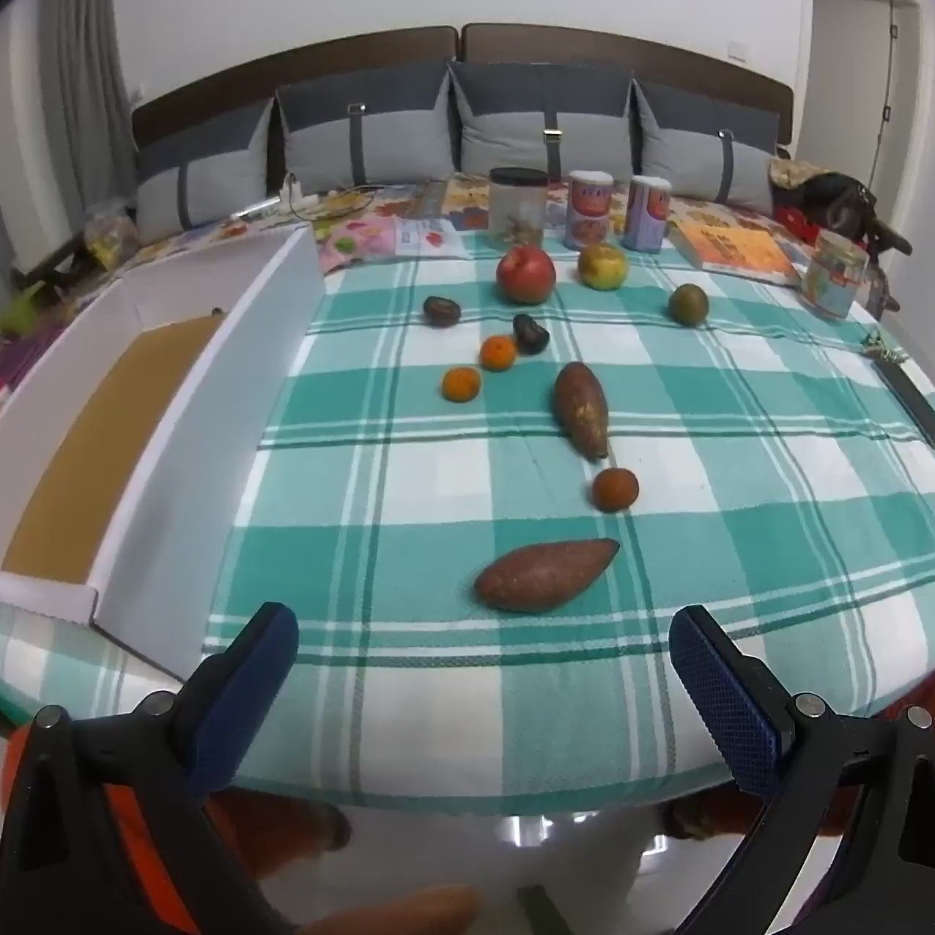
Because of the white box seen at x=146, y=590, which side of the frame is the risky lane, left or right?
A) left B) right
A
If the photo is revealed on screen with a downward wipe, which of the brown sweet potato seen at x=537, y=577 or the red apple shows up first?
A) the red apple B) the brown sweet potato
A
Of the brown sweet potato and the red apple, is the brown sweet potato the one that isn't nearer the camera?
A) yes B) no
B
